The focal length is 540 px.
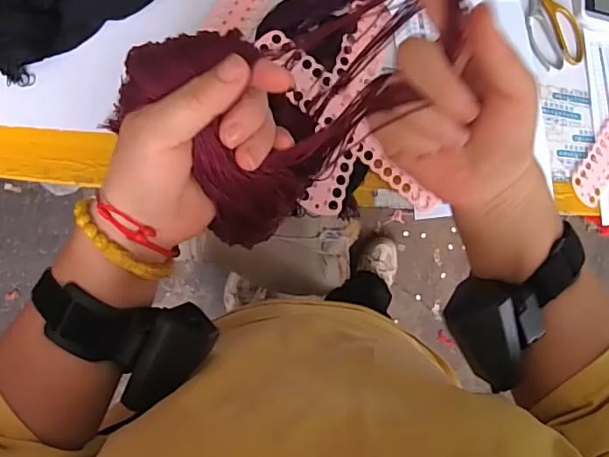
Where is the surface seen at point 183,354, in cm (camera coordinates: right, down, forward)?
(-6.4, 7.1, 28.7)

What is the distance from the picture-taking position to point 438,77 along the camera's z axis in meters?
0.242

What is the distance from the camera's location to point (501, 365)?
0.940 feet

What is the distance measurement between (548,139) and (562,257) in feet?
1.551

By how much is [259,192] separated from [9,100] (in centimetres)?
45.5

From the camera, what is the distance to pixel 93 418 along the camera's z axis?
0.284 meters

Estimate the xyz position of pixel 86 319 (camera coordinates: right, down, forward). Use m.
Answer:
(-0.112, 0.051, 0.265)

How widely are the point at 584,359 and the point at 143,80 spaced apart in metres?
0.292

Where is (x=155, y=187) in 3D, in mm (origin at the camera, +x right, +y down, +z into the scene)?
(-70, -18, 248)

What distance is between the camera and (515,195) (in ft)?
0.905

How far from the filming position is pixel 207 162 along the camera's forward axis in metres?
0.261

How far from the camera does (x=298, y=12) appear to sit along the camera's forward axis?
0.635m

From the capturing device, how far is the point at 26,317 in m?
0.270

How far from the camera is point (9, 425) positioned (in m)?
0.250

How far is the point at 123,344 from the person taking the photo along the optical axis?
0.933 ft
